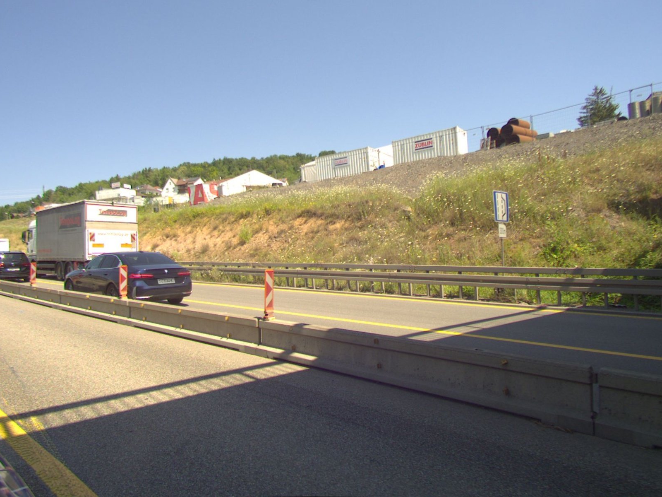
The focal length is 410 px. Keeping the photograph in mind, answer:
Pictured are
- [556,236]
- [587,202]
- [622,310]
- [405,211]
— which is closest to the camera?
[622,310]

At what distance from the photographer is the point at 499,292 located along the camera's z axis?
37.0 ft

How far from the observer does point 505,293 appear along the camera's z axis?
11.2 metres

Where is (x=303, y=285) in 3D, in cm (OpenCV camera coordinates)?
(-110, 141, 1598)

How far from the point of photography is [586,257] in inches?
522

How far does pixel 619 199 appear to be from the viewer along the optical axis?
15.3 meters

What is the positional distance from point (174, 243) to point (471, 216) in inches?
960

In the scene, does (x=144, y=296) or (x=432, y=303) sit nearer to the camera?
(x=144, y=296)

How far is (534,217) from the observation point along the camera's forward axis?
16077mm

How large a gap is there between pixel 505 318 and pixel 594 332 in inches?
70.1

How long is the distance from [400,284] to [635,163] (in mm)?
10355

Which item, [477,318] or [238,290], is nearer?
[477,318]

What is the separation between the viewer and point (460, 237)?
16977mm

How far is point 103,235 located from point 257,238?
9160mm

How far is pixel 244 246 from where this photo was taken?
26.1 metres

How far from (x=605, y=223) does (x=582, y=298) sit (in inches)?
141

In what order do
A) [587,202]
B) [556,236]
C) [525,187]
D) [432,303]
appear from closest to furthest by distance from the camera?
[432,303]
[556,236]
[587,202]
[525,187]

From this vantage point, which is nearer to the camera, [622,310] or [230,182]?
[622,310]

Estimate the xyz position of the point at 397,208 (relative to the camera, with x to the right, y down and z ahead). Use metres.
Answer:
(3.40, -1.96, 21.26)

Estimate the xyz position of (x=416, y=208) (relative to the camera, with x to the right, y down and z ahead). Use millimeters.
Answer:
(3991, -1838, 19586)

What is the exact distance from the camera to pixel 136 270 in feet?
28.8

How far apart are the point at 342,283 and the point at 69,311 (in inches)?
346

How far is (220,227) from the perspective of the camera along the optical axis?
30.9m
